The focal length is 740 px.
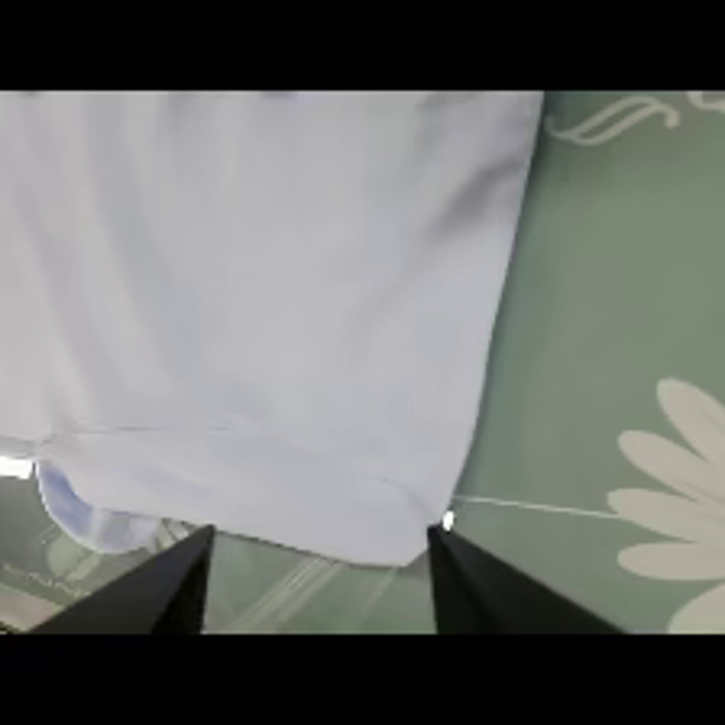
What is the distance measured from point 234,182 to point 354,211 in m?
0.055

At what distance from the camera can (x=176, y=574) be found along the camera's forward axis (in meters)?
0.159

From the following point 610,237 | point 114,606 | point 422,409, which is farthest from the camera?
point 422,409

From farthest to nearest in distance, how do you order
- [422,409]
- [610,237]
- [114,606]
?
[422,409] → [610,237] → [114,606]

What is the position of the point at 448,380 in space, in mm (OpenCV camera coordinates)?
(46, -8, 259)

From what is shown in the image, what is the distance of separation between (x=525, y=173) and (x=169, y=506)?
0.814ft

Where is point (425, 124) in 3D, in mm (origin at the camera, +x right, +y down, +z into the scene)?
(33, -85, 225)

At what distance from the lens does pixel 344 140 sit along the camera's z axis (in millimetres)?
245

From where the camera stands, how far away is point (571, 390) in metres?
0.232

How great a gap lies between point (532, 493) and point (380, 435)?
0.203ft

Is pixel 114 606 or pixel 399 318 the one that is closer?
pixel 114 606

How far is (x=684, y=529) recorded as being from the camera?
0.230m

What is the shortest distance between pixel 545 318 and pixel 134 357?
213 mm

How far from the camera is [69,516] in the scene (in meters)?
0.421

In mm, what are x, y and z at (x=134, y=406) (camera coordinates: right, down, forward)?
(-93, 1, 382)

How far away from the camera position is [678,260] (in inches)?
7.79

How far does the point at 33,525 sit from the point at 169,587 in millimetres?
403

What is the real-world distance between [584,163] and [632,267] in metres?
0.031

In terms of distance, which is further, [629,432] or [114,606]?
[629,432]

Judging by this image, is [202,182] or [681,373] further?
[202,182]

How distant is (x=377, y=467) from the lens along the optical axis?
29.7 centimetres

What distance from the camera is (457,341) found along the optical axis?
25.1 centimetres

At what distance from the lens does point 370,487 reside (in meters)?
0.303
